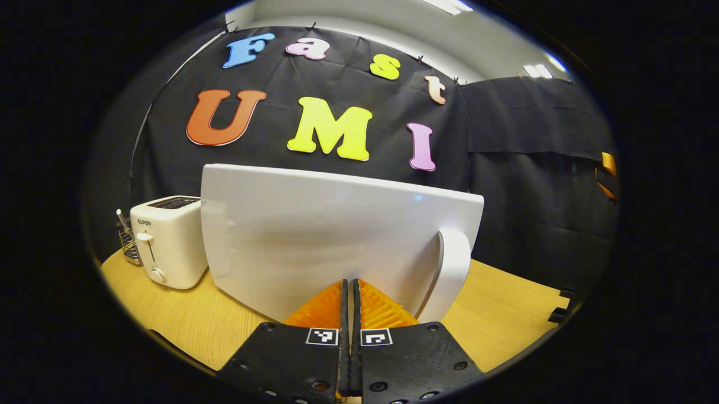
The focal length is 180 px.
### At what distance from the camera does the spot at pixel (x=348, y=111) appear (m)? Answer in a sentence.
The estimated depth of the spot at pixel (x=348, y=111) from the camera is 0.684 metres.

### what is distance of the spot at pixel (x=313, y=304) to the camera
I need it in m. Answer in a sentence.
The depth of the spot at pixel (x=313, y=304) is 0.098 metres.

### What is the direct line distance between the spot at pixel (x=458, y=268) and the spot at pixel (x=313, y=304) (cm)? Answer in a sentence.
The real-world distance between the spot at pixel (x=458, y=268) and the spot at pixel (x=313, y=304) is approximately 10.4 centimetres.

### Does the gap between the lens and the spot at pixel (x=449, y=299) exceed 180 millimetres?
No.

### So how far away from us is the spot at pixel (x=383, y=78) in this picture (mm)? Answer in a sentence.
The z-distance from the camera to the spot at pixel (x=383, y=78) is 731 millimetres.

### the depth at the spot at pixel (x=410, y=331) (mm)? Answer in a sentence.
The spot at pixel (x=410, y=331) sits 60 millimetres from the camera.

